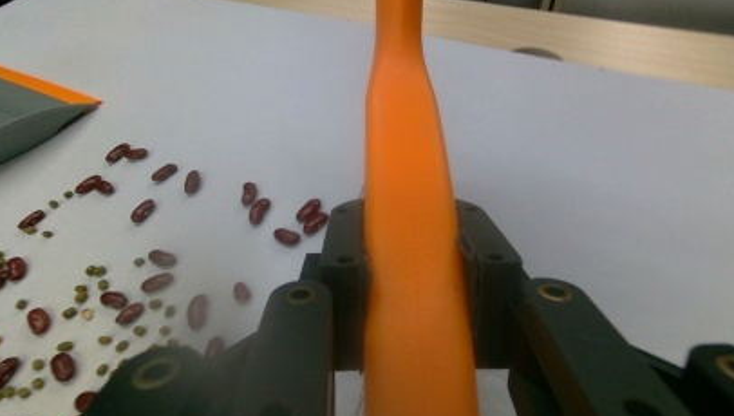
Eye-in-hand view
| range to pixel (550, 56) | 30.3 centimetres. |
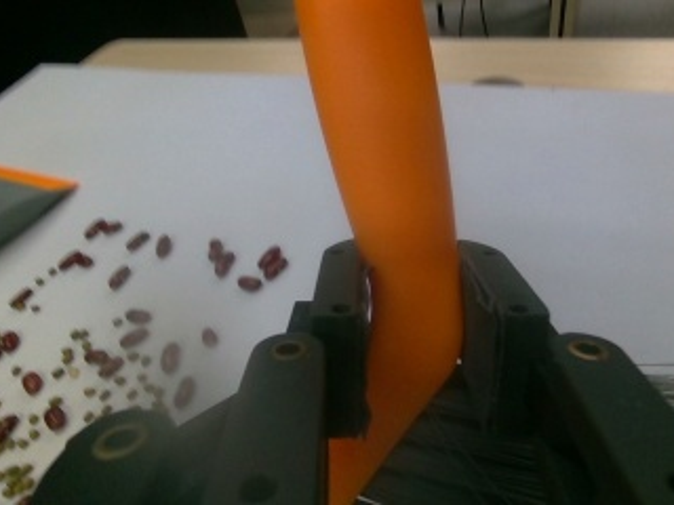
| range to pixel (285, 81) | 39.8 centimetres. |
